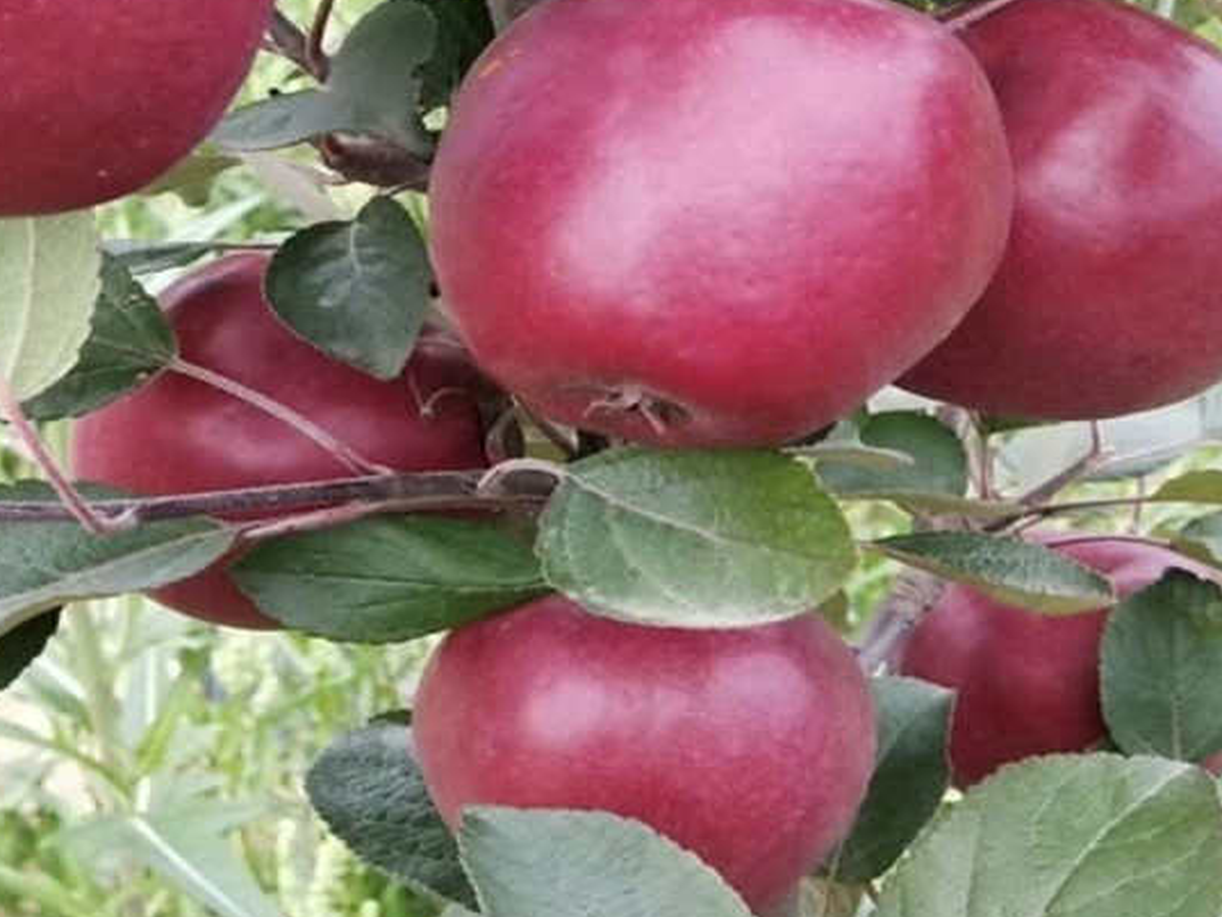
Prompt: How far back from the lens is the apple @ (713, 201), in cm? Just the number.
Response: 43.5

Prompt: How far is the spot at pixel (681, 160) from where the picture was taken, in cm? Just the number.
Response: 43.7

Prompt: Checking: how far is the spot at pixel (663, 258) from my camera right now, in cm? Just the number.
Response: 43.5

